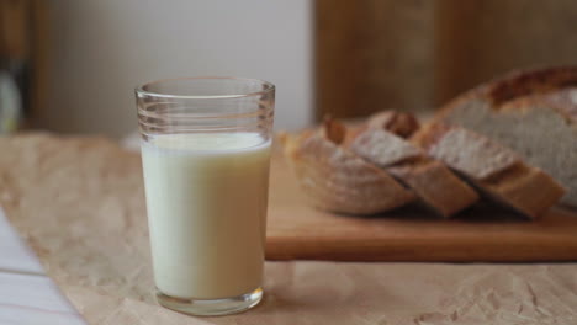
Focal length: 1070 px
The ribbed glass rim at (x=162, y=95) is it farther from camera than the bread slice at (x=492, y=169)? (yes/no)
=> No.
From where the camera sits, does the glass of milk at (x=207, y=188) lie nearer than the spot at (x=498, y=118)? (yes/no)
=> Yes.
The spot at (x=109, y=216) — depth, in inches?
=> 29.3 inches.
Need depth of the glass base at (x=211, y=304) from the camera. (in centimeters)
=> 56.6 centimeters.
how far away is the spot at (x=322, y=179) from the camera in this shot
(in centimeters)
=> 72.4 centimeters.
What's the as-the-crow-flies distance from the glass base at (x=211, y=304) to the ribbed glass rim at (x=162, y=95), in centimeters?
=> 11.4 centimeters.
